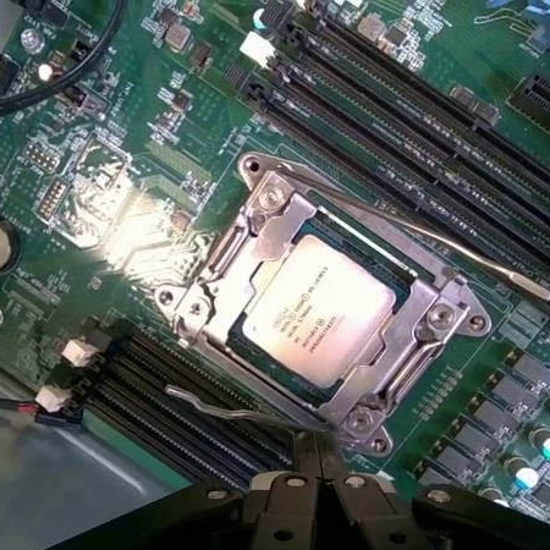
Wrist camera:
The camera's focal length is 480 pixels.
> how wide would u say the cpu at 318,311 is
Maybe 0.038 metres.
